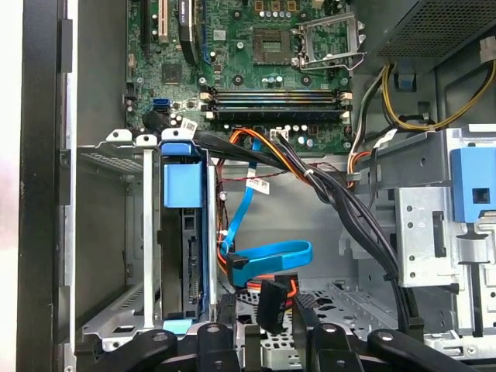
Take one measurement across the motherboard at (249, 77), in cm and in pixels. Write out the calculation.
Actual size ≈ 24.3 cm
Opposite edges: (127, 77), (349, 77)
Size in pixels = 349 - 127 = 222 px
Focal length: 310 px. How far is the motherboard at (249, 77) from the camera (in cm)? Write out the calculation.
Depth = focal length · actual size / size in pixels = 310 · 24.3 / 222 = 33.9 cm
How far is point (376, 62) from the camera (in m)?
0.328
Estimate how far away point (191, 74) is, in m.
0.332
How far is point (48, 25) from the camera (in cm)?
16.9
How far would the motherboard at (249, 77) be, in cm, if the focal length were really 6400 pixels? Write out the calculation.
Depth = focal length · actual size / size in pixels = 6400 · 24.3 / 222 = 700.5 cm
